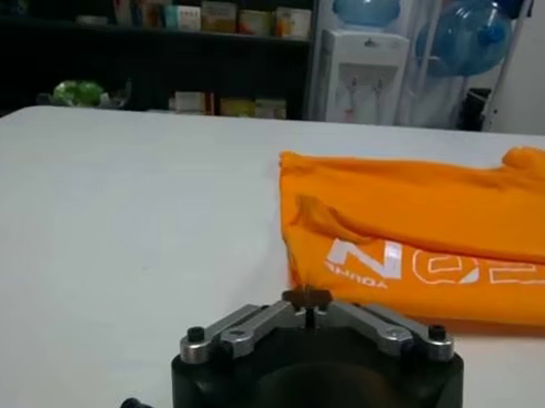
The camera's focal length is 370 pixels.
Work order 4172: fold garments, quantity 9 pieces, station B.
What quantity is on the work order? 9 pieces
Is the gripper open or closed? It looks closed.
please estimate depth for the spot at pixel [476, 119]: Roughly 1708 millimeters.
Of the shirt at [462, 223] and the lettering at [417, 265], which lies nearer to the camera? The lettering.
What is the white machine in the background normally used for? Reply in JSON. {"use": "dispensing drinking water"}
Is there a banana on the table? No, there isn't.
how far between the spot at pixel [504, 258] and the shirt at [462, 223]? Roughly 63 millimeters.
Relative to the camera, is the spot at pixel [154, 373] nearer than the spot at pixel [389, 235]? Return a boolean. True
